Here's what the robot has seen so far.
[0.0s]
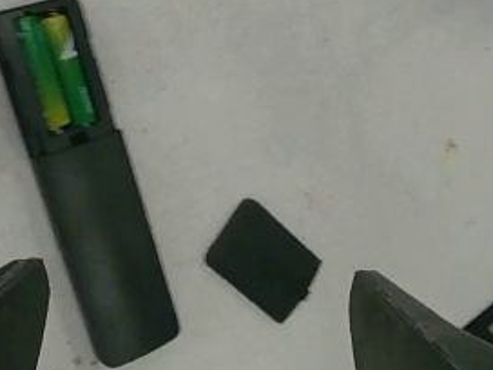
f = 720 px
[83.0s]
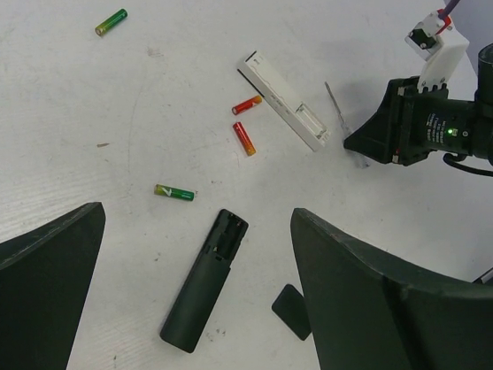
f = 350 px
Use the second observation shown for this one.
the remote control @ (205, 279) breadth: 3.9 centimeters
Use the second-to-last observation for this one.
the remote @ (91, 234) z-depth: 28.6 centimeters
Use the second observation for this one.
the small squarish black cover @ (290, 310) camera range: 40.0 centimeters
